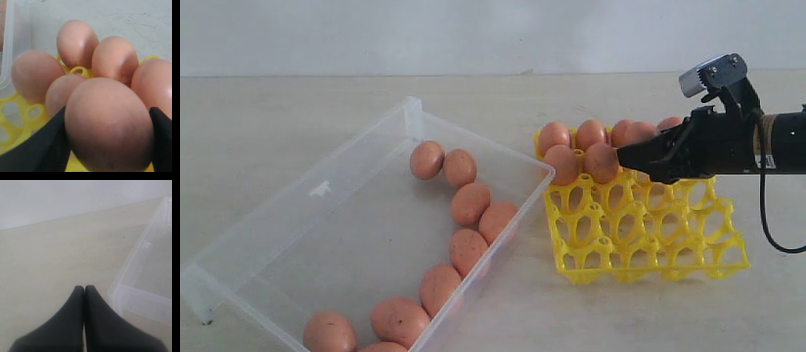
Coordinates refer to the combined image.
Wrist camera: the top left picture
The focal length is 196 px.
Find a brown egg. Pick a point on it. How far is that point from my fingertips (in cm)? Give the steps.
Where the fingertips would meet: at (111, 120), depth ≈ 12.0 cm
Brown egg: at (108, 124), depth ≈ 8.0 cm
Ahead = object depth - fingertip depth = 8.0 - 12.0 = -4.0 cm
Right of the fingertips ≈ -0.1 cm
Down from the fingertips ≈ -0.9 cm
Total distance = √(ahead² + right² + down²) = √((-4.0)² + (-0.1)² + (-0.9)²) = 4.1 cm
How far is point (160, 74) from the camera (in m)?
0.133
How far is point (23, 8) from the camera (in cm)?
29.6
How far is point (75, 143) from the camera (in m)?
0.085
